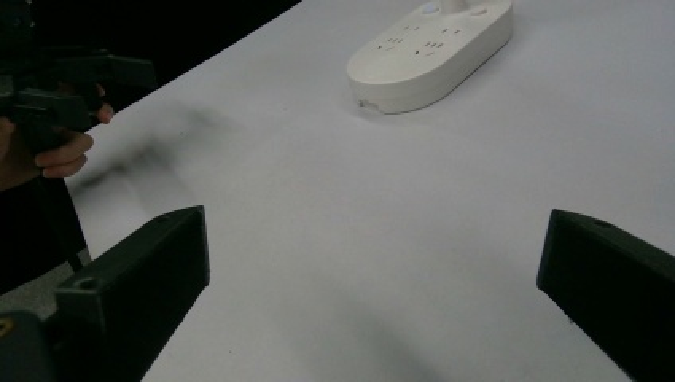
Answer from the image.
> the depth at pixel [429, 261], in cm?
Approx. 18.8 cm
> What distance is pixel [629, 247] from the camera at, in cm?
Approx. 6.7 cm
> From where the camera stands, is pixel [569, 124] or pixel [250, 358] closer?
Pixel [250, 358]
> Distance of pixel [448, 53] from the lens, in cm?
Approx. 27.4 cm
